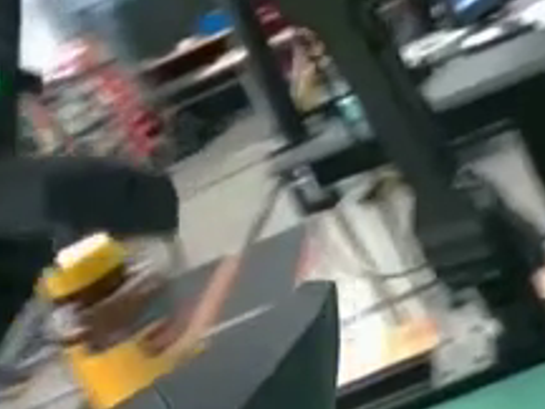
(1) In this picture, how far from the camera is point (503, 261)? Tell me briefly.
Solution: About 61.7 cm from the camera.
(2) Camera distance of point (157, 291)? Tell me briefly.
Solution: About 48.1 cm from the camera.
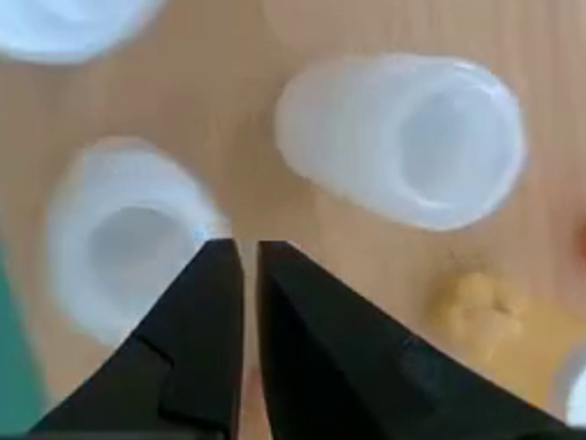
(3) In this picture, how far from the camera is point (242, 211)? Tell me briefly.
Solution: About 19.3 cm from the camera.
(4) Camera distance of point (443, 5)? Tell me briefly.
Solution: About 19.6 cm from the camera.
